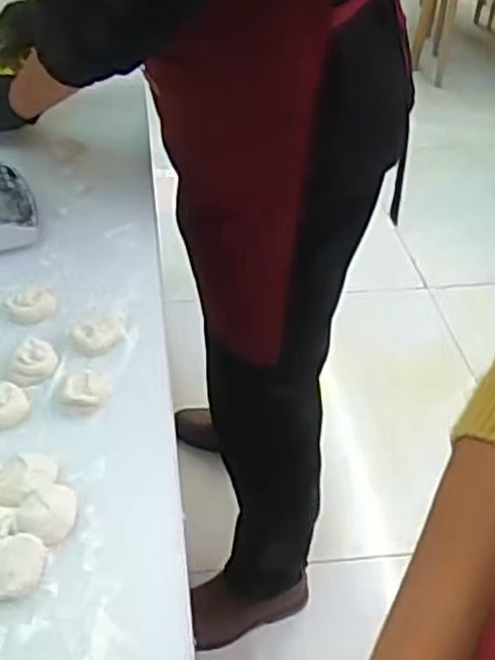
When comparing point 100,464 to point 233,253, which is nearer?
point 100,464

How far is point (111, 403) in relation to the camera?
648 mm

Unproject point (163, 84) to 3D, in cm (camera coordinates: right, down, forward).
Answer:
(-9.5, -27.6, 86.0)

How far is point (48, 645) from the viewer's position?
1.611 feet

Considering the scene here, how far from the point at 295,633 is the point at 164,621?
3.135ft

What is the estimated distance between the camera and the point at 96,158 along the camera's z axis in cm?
97.4

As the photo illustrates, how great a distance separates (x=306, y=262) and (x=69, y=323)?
385 mm

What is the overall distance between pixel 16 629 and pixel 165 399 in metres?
0.228

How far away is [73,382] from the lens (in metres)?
0.633

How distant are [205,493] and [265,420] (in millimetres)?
363

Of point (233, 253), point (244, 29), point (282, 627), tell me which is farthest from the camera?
point (282, 627)

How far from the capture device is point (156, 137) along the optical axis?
1013 millimetres

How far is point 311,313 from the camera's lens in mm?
1057

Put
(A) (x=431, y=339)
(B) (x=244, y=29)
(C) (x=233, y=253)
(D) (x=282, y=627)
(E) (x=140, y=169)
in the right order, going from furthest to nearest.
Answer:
(A) (x=431, y=339) → (D) (x=282, y=627) → (C) (x=233, y=253) → (E) (x=140, y=169) → (B) (x=244, y=29)

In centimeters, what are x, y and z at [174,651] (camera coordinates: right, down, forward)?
(-4.7, 20.2, 49.9)

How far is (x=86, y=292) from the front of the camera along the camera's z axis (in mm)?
763

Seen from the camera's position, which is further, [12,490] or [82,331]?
[82,331]

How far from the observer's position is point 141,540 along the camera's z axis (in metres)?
0.559

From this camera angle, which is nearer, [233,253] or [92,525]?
[92,525]

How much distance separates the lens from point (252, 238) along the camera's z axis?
1.104 m

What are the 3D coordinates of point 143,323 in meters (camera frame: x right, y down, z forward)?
(-0.099, -0.006, 0.734)

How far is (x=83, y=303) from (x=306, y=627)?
2.910 ft

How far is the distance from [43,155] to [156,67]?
20.0cm
